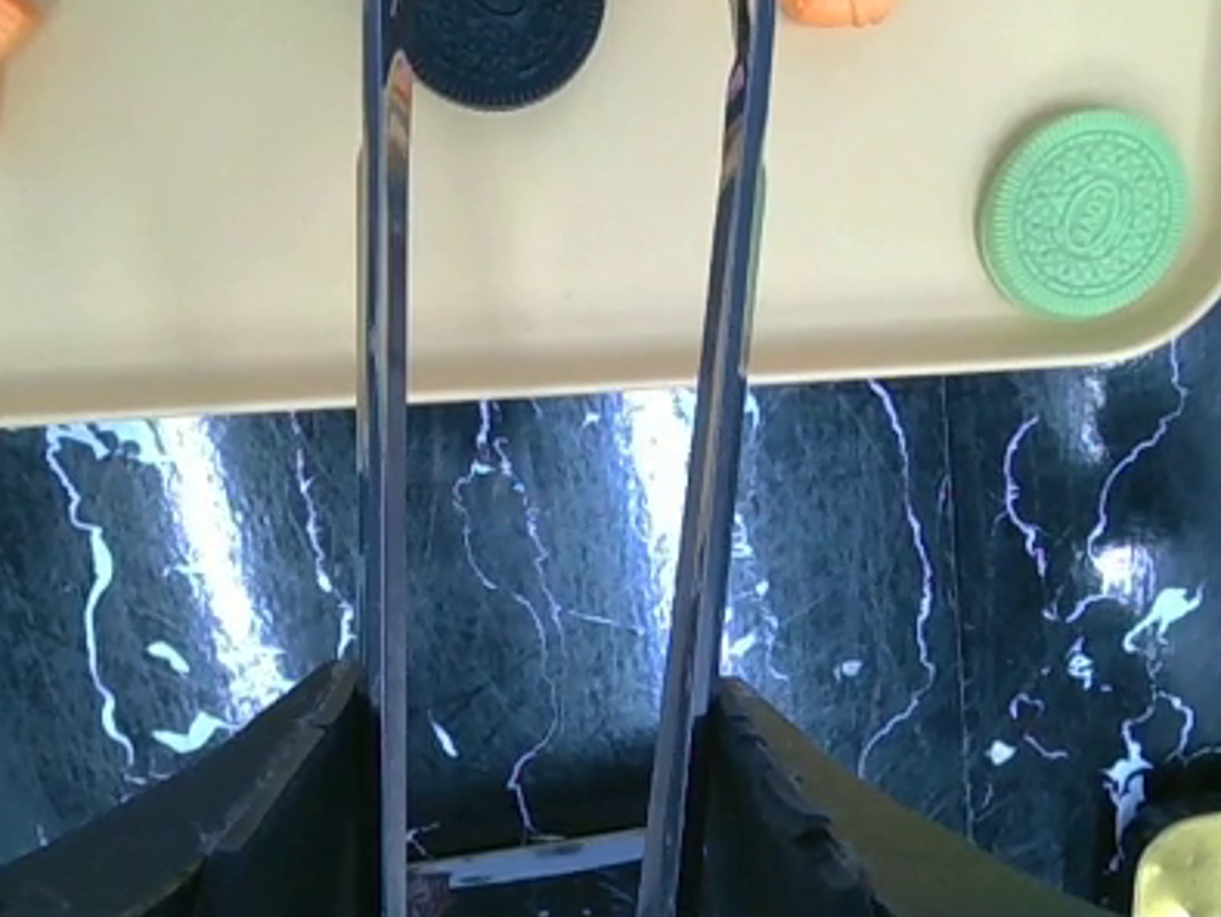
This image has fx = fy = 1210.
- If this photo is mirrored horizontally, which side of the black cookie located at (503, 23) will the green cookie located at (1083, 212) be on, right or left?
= left
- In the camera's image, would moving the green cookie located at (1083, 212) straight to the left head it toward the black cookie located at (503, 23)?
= yes
